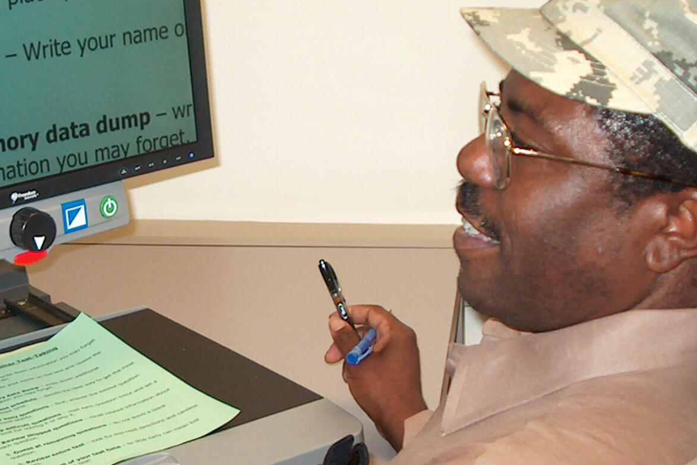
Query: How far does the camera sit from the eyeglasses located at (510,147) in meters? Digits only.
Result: 1.35
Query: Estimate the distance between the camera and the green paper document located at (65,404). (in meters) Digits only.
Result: 1.54
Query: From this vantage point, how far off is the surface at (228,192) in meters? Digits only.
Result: 2.24
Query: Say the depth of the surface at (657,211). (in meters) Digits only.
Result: 1.30
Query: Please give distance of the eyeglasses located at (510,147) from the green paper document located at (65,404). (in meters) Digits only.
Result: 0.44
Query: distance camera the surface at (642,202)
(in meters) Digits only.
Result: 1.30
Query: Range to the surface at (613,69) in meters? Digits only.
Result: 1.29
